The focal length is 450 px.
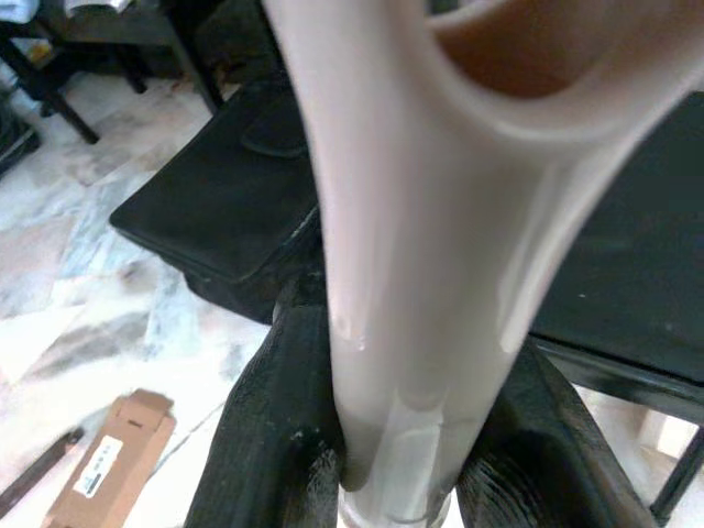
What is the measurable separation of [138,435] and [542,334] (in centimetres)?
78.6

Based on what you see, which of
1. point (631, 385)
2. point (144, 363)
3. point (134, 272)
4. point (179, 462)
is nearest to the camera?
point (631, 385)

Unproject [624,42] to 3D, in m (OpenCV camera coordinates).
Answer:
(0.028, -0.023, 0.047)

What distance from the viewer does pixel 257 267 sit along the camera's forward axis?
0.698 m

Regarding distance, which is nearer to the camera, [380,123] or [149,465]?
[380,123]

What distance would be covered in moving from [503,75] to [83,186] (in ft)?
5.045

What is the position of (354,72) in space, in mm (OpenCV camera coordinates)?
(0, -21, 49)

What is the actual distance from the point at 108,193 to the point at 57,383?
0.570 metres

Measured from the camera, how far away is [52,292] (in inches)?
43.68

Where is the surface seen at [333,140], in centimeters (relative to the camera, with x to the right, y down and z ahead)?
(-0.3, -1.5, 5.4)

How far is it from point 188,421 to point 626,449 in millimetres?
746

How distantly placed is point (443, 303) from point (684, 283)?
39.7 cm

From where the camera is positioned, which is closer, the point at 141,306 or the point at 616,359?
the point at 616,359

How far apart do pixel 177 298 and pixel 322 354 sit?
1.032 meters

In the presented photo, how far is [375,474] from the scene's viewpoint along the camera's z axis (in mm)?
68

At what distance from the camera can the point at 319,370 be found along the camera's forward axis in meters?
0.062

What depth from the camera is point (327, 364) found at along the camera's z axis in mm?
64

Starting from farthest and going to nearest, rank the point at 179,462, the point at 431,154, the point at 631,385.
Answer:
the point at 179,462 > the point at 631,385 > the point at 431,154

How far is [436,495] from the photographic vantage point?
72 millimetres

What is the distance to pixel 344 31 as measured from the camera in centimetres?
4.5

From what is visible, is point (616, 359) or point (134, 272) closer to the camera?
point (616, 359)

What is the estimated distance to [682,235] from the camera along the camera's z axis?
1.273ft

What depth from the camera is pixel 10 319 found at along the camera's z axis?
42.88 inches
